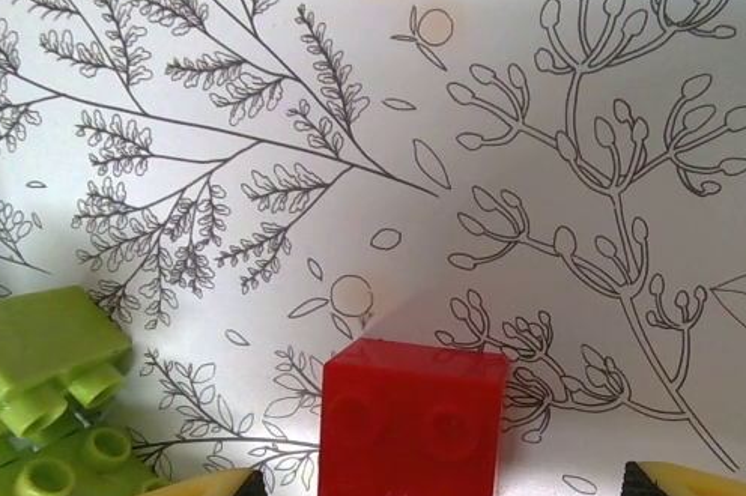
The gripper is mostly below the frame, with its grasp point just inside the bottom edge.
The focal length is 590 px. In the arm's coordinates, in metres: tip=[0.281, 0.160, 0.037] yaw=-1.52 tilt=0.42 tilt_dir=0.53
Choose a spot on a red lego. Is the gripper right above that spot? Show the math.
Red lego: at (411, 411)
Where the gripper would land: (451, 477)
Error right in the image ≈ -0.006 m
Error up in the image ≈ 0.011 m
Image right, in the arm's axes = (cos(yaw), sin(yaw)) = (cos(-1.52), sin(-1.52)) = (0.051, -0.999)
Image up, in the arm's axes = (-sin(yaw), cos(yaw)) = (0.999, 0.051)
Move = error right × image right + error up × image up = -0.006 × (0.051, -0.999) + 0.011 × (0.999, 0.051) = (0.011, 0.007) m
New position = tip + move = (0.281, 0.160) + (0.011, 0.007) = (0.292, 0.167) m
Distance to move = √(0.011² + 0.007²) = 0.013 m
Lined up (within 0.02 m)? 0.013 < 0.02, so yes
